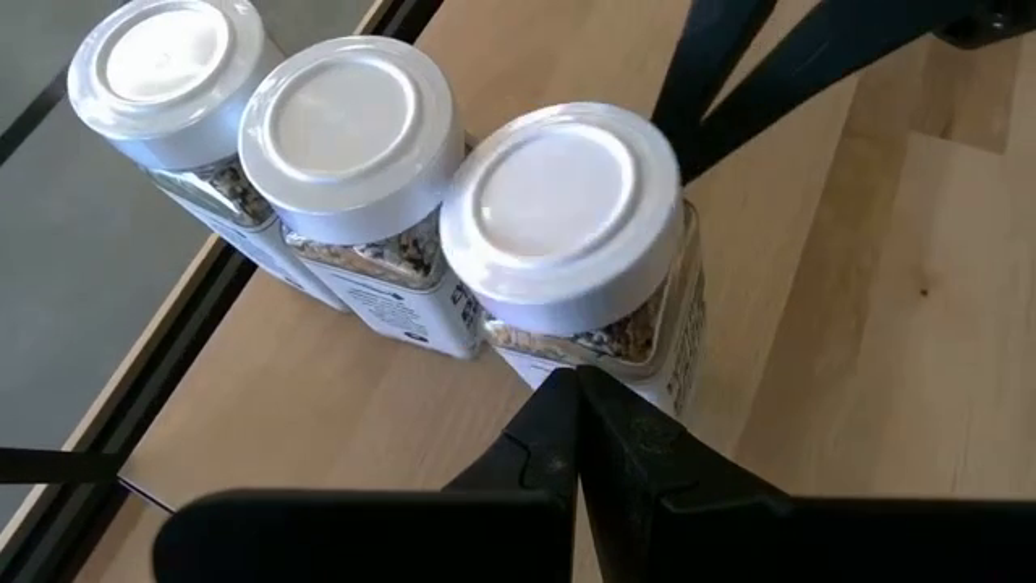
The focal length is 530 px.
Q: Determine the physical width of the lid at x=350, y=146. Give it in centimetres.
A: 4.1
